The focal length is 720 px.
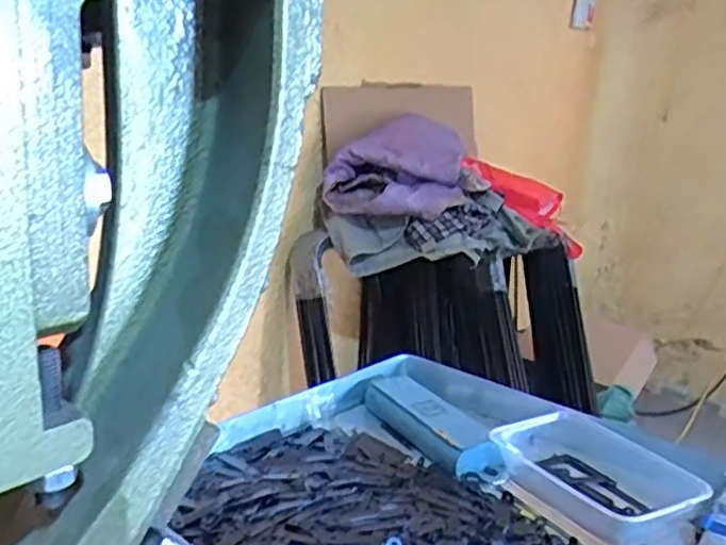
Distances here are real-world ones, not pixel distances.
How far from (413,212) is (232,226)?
1228mm

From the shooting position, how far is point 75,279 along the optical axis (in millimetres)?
177

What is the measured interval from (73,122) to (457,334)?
1604 mm

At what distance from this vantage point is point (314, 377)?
161.2 cm

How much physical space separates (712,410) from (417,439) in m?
2.307

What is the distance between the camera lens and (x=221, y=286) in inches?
8.38

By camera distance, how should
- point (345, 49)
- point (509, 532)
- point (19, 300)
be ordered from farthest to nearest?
1. point (345, 49)
2. point (509, 532)
3. point (19, 300)

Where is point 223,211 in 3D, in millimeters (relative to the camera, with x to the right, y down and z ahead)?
(-43, -19, 221)

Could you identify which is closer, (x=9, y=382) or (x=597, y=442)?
(x=9, y=382)

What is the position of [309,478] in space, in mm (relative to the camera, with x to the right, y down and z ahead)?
(-44, 169, 588)

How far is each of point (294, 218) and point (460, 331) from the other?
48.0cm

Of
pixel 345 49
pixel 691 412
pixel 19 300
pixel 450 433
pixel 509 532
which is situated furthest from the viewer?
pixel 691 412

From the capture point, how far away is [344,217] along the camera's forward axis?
1559mm

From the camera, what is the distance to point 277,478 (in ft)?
1.904

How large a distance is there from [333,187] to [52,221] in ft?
4.633

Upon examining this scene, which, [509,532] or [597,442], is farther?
[597,442]

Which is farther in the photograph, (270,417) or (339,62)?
(339,62)

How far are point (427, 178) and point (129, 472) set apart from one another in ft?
4.465

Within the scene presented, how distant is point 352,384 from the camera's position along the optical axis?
759mm

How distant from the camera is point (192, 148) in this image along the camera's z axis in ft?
0.741

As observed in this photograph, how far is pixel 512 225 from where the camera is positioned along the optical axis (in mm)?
1568

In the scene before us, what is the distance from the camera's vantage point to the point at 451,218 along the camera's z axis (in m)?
1.505

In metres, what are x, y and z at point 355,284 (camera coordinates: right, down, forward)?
(-0.020, 0.030, 1.780)
